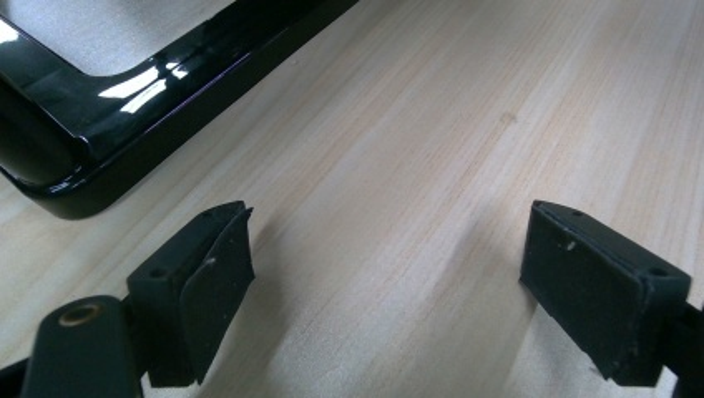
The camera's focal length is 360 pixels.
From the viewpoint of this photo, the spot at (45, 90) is 4.6 in away.
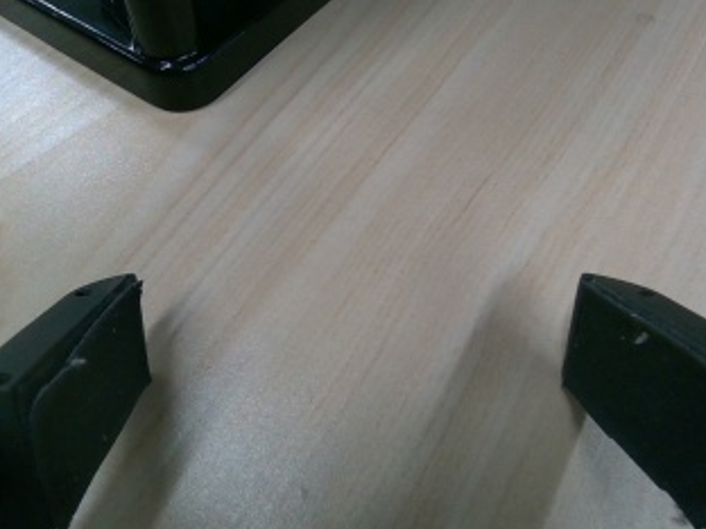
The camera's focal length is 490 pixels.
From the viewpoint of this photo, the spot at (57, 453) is 2.3 in away.
